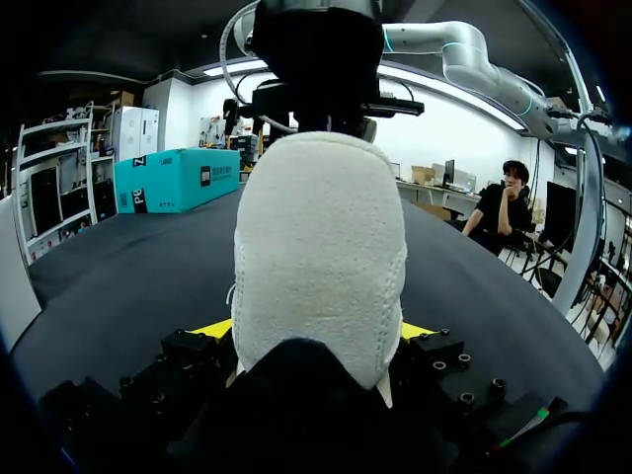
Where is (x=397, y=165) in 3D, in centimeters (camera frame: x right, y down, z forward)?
(125.9, -115.7, 282.9)

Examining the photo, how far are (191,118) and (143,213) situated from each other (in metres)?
3.798

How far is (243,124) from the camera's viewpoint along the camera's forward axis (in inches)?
112.62

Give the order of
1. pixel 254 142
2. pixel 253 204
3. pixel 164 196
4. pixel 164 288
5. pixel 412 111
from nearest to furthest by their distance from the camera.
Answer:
1. pixel 253 204
2. pixel 412 111
3. pixel 164 288
4. pixel 164 196
5. pixel 254 142

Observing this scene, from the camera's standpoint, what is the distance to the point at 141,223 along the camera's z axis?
0.342 m

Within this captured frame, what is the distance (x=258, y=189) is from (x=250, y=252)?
20mm

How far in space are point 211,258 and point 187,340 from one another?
0.628ft

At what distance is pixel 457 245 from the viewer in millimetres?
337

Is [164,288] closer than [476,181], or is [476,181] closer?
[164,288]

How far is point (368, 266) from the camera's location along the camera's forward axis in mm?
58

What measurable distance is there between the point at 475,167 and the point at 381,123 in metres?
1.962

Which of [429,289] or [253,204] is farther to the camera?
[429,289]

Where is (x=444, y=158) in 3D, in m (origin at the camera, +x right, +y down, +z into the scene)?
(2.222, -1.419, 2.836)

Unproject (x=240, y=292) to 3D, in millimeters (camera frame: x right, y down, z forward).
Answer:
(-24, 16, 63)

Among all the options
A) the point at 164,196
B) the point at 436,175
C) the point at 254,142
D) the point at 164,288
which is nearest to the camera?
the point at 164,288

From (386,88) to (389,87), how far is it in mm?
56

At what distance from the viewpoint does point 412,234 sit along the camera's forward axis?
0.376 meters

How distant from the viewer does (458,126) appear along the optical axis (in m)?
2.605

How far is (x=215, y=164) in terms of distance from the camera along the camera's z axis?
1.833 ft

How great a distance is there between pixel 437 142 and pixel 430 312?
12.111 ft

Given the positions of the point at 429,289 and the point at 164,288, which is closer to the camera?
the point at 164,288

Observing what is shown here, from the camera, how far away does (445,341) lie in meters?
0.064

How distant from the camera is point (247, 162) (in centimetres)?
273.3
